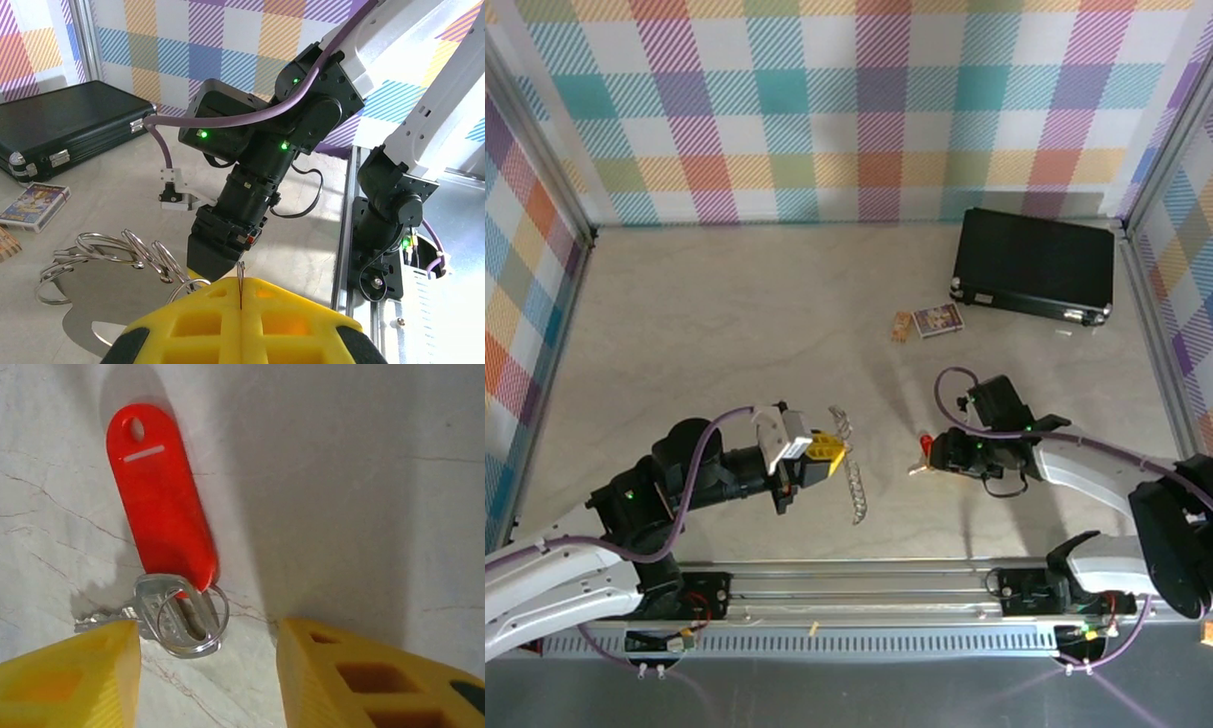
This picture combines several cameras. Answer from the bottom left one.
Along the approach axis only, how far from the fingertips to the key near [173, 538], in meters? About 0.016 meters.
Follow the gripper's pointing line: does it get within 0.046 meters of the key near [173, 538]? Yes.
